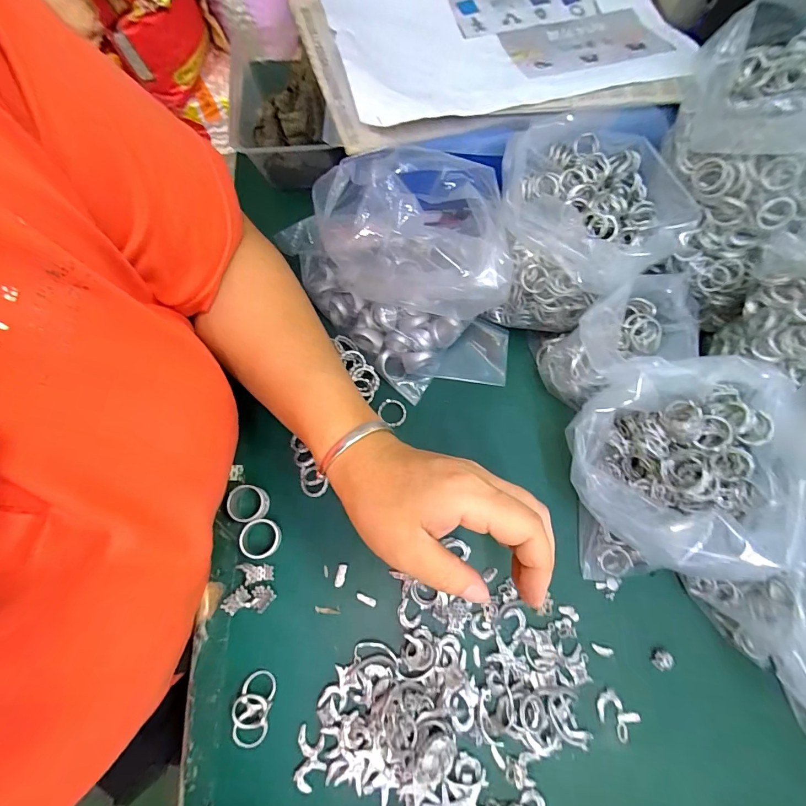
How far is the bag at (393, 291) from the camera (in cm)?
31.8
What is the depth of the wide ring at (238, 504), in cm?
30.0
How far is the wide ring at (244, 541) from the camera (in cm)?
29.1
